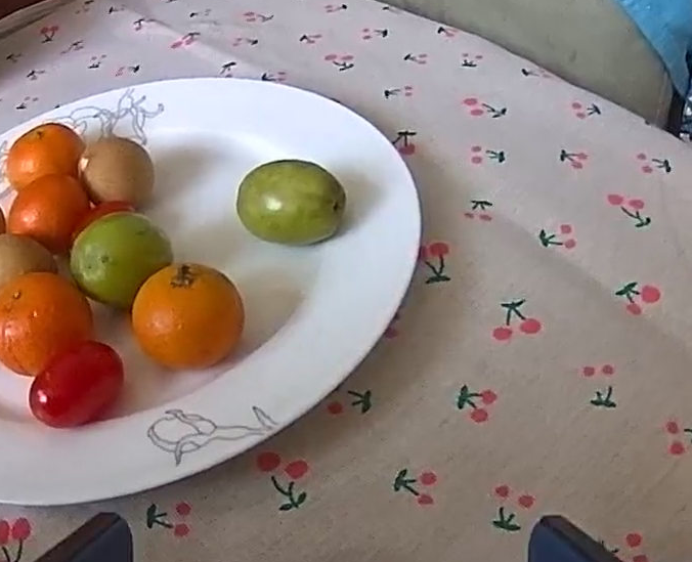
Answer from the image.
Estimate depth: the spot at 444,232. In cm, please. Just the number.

25.3

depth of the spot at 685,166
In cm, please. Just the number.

27.0

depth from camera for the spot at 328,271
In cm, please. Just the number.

23.3

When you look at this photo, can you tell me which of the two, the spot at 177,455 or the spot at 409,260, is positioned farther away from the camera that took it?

spot at 409,260

